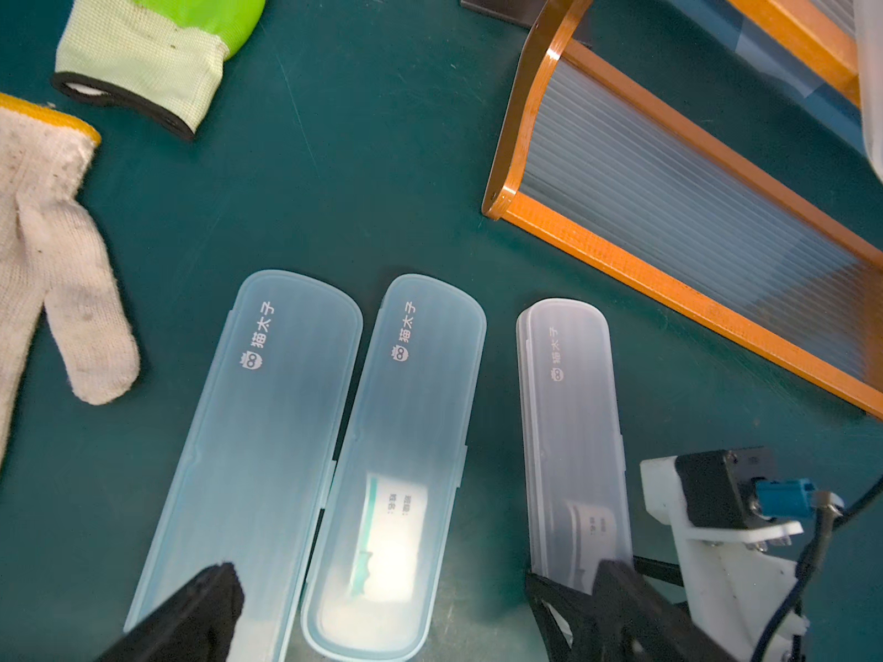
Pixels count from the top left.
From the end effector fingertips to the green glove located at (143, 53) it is 12 inches.
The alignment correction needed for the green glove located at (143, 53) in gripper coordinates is 6 inches left and 5 inches up.
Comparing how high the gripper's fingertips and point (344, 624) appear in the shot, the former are higher.
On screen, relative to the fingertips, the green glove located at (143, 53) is higher.
